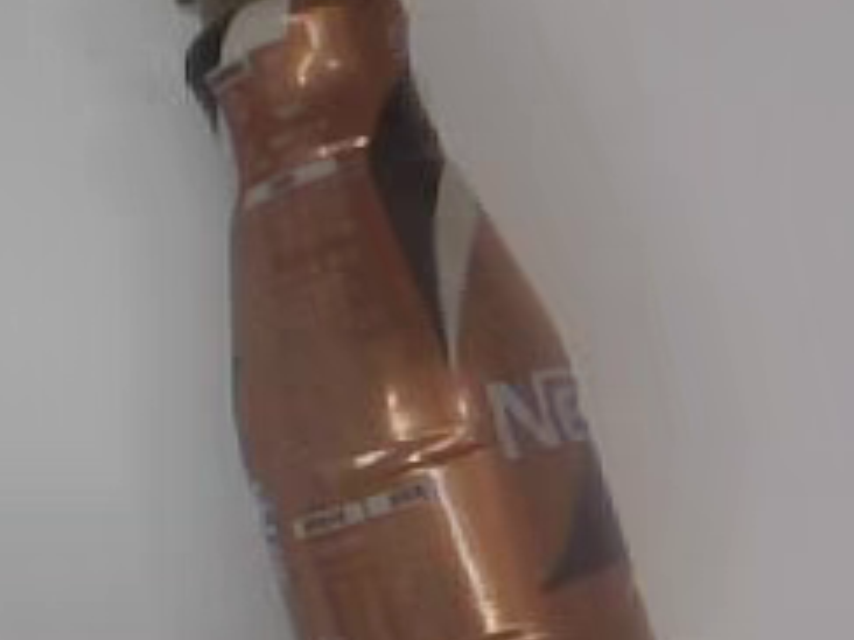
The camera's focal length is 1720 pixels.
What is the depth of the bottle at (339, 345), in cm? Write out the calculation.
Real size ≈ 4.8 cm
Edges: (237, 376), (529, 290)
Size in the image = √((529 - 237)² + (376 - 290)²) = 304 px
Depth = focal length · real size / size in the image = 1720 · 4.8 / 304 = 27.2 cm
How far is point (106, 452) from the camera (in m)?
0.309
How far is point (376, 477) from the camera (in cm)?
26.1
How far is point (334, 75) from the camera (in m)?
0.269
